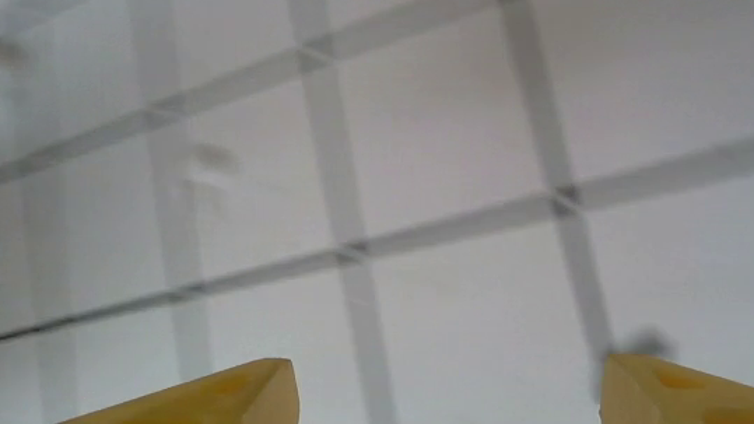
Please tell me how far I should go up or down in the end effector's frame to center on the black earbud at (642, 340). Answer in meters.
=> It's 0.076 meters down in the gripper's frame.
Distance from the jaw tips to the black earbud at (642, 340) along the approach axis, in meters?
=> Around 0.093 meters to go.
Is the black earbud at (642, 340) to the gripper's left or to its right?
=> The black earbud at (642, 340)? right.
